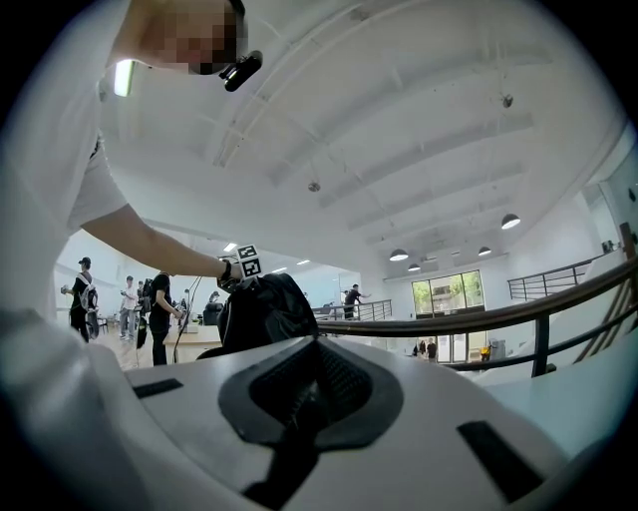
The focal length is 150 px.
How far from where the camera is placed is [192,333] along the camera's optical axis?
144.8cm

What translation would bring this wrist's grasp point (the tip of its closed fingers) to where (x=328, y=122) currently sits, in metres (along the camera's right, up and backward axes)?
(0.146, 2.145, -1.694)

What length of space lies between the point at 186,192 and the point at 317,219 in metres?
2.926

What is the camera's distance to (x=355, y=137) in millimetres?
2110

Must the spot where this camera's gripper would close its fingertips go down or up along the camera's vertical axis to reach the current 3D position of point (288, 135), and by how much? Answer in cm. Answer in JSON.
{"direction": "up", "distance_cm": 202.3}

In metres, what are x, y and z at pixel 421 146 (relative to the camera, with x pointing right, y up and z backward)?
(1.955, 2.201, -2.149)

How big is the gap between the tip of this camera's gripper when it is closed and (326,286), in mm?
6207

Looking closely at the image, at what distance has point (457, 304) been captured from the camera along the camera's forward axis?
17.979 ft

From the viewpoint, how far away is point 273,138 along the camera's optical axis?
1.938m

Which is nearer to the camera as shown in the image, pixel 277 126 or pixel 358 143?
pixel 277 126

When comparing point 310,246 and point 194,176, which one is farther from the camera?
point 310,246

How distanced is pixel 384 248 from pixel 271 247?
5164 mm

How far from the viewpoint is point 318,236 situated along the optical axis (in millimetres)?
3845

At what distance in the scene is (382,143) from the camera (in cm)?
220.5

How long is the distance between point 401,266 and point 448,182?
4.496m

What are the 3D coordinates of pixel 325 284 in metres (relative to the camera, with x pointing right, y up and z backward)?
(0.261, -1.013, -6.258)

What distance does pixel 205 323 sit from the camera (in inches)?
98.93

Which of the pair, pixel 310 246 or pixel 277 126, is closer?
pixel 277 126

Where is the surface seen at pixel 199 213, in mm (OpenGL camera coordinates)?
(-1749, 701, -1816)

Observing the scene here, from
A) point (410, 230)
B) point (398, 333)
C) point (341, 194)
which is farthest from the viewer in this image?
point (410, 230)

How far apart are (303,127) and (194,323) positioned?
10.901 ft

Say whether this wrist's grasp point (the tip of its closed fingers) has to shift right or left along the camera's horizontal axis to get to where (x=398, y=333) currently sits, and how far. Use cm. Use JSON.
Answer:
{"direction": "right", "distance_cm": 40.8}

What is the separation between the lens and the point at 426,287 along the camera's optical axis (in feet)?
21.790

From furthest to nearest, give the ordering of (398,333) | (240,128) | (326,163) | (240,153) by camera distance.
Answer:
(326,163) → (240,153) → (240,128) → (398,333)

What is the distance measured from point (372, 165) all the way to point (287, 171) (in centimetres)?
173.5

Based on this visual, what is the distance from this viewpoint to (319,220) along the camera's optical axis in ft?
12.980

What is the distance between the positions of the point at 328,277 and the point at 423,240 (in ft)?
14.229
